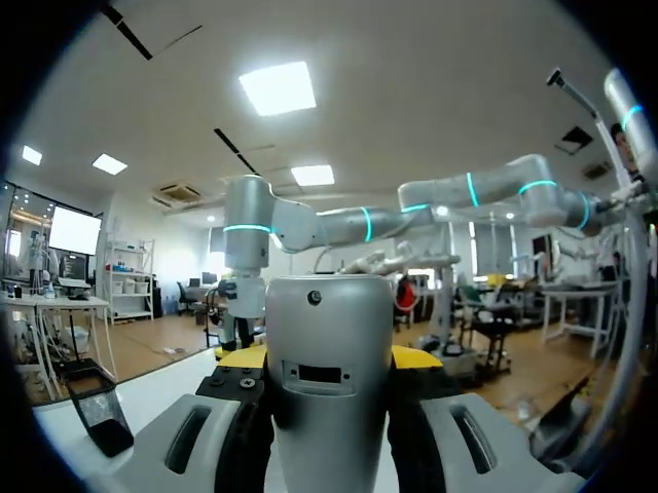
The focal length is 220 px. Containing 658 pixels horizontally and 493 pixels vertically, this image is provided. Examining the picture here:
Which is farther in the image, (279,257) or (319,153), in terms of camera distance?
(279,257)

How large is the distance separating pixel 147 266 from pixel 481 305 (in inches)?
233.60

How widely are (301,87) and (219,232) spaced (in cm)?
454.9

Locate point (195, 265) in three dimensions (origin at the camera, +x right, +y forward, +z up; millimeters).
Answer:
(-3727, 5042, -309)

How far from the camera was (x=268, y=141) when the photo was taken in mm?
2319

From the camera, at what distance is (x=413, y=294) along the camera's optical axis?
12.790 ft

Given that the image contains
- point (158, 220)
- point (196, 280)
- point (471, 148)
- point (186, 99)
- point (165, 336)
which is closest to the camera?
point (186, 99)

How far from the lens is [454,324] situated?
8.937 ft

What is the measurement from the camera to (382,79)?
141.4 centimetres

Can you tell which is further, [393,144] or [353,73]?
[393,144]

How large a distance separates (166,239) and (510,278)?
26.221 ft

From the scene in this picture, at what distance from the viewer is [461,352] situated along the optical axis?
1585mm

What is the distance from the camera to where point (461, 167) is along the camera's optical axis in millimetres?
2769

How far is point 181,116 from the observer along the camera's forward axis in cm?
153.7

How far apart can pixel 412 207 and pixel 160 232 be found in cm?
551.9

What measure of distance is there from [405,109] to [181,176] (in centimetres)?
338.0

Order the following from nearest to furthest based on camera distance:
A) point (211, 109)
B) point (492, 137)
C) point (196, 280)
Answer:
point (211, 109) → point (492, 137) → point (196, 280)

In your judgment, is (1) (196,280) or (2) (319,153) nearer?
(2) (319,153)

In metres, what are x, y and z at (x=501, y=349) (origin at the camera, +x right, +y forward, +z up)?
(1.633, 1.507, -0.936)

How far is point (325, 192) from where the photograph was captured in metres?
3.951

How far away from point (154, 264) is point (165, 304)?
0.991 m

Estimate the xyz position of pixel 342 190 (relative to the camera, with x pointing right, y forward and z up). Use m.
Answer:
(0.164, 3.900, 1.173)

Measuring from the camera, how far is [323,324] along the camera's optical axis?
0.069 metres
